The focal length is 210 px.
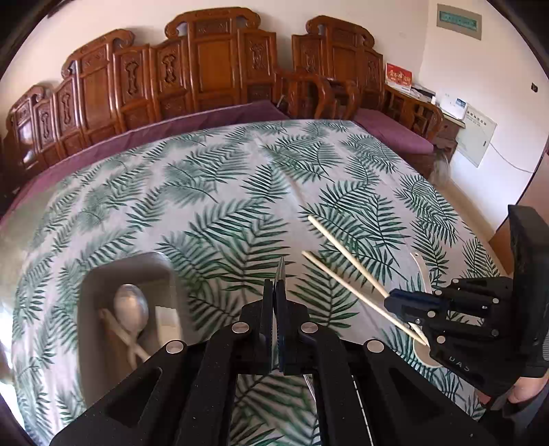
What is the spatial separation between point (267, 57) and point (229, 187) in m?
1.050

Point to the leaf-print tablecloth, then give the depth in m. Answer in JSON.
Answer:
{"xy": [240, 192], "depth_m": 0.332}

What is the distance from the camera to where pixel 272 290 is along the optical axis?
112 mm

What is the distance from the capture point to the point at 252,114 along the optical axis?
2.912 feet

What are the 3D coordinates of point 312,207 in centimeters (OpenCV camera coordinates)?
(5.9, -4.0, 31.7)

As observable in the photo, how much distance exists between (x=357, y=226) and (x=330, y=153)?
217mm

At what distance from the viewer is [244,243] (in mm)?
266

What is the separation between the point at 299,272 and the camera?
0.244 meters

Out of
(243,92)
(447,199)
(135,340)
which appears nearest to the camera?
(135,340)

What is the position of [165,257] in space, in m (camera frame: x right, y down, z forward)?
(-0.105, 0.023, 0.184)

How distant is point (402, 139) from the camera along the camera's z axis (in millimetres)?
812

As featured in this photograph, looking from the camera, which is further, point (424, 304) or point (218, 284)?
point (218, 284)

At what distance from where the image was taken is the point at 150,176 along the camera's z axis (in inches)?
14.27

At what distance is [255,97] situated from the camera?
1.001m

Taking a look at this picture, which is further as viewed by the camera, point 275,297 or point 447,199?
point 447,199

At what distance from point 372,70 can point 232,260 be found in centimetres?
158.5

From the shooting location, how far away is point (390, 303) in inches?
6.46

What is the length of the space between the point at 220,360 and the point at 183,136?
557 millimetres
